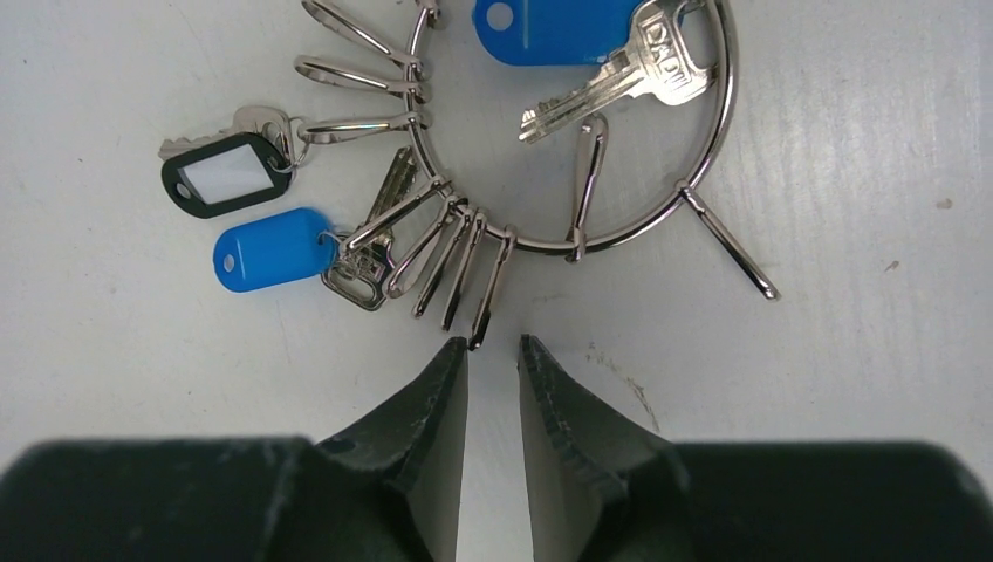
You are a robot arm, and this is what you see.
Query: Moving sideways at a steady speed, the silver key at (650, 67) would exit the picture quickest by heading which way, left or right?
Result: right
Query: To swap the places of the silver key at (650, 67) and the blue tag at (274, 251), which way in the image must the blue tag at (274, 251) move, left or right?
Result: right
